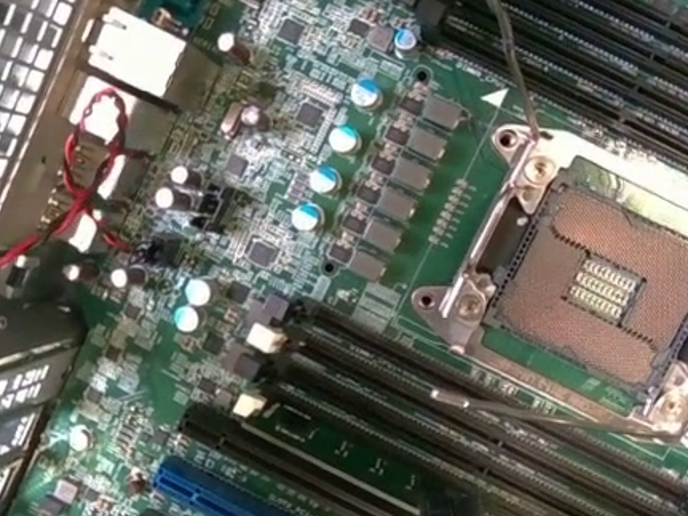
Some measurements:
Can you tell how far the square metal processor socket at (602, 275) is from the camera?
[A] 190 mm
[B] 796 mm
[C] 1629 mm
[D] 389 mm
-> [A] 190 mm
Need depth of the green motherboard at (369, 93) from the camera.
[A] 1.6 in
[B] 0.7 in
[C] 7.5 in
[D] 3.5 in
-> [C] 7.5 in
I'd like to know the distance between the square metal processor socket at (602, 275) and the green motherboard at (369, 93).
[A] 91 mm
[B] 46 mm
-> [A] 91 mm
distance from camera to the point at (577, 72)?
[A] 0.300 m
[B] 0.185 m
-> [B] 0.185 m
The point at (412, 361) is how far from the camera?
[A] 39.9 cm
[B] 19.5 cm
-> [B] 19.5 cm
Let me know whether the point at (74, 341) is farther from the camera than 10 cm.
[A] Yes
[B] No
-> [A] Yes
